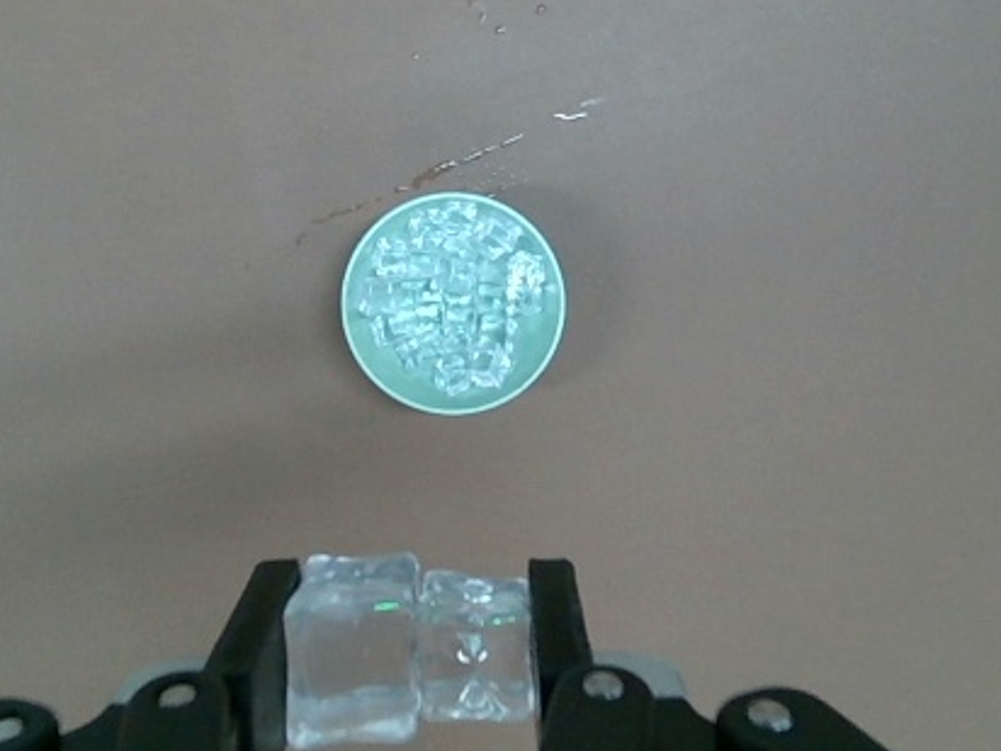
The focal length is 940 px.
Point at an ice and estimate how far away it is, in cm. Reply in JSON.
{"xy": [353, 676], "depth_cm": 15.2}
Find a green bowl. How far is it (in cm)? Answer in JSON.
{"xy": [406, 385], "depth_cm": 58.8}
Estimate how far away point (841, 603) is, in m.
0.639
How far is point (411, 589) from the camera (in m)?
0.158
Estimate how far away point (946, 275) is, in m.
0.617
